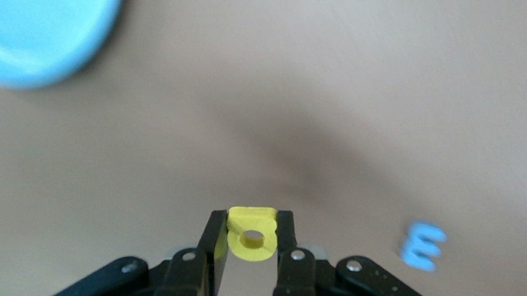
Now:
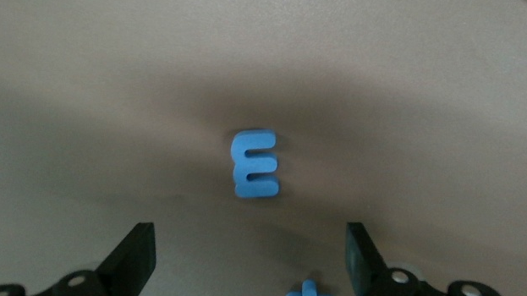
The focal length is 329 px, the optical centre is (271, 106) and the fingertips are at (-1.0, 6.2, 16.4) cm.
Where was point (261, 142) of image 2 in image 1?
[434, 235]
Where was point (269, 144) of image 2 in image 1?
[439, 237]
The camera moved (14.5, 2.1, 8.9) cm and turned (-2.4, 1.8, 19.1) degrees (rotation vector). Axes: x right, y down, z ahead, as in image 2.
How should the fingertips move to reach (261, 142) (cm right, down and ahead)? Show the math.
Same point in image 1: (434, 235)
Lens distortion: small
With the camera's turn undone = (434, 235) rotated by (2.4, -1.8, -19.1) degrees = (450, 161)
Parallax in x = 450 − 261 = 189 px
Pixels from centre = 450 − 271 = 179 px
Depth = (focal length × move right − pixels from centre × move ahead) ÷ parallax = (329 × 14.5 − 179 × 8.9) ÷ 189 = (4770.5 − 1593.1) ÷ 189 = 3177.4 ÷ 189 = 16.8 cm
Right of the camera = (x − centre x) × depth ÷ focal length = (261 − 271) × 16.8 ÷ 329 = -0.5 cm
Down from the camera = (y − centre y) × depth ÷ focal length = (142 − 106) × 16.8 ÷ 329 = 1.8 cm
Offset = (right, down, depth) − fingertips = (-0.5, 1.8, 16.8) − (-1.0, 6.2, 16.4) = (0.5, -4.4, 0.4) cm
Would the fingertips close on that exact spot? no
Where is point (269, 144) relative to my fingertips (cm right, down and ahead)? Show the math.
Same point in image 1: (439, 237)
Lens distortion: small
With the camera's turn undone = (439, 237) rotated by (2.4, -1.8, -19.1) degrees = (455, 161)
Parallax in x = 455 − 269 = 186 px
Pixels from centre = 455 − 271 = 184 px
Depth = (focal length × move right − pixels from centre × move ahead) ÷ parallax = (329 × 14.5 − 184 × 8.9) ÷ 186 = (4770.5 − 1637.6) ÷ 186 = 3132.9 ÷ 186 = 16.8 cm
Right of the camera = (x − centre x) × depth ÷ focal length = (269 − 271) × 16.8 ÷ 329 = -0.1 cm
Down from the camera = (y − centre y) × depth ÷ focal length = (144 − 106) × 16.8 ÷ 329 = 1.9 cm
Offset = (right, down, depth) − fingertips = (-0.1, 1.9, 16.8) − (-1.0, 6.2, 16.4) = (0.9, -4.3, 0.4) cm
Would the fingertips close on that exact spot? no
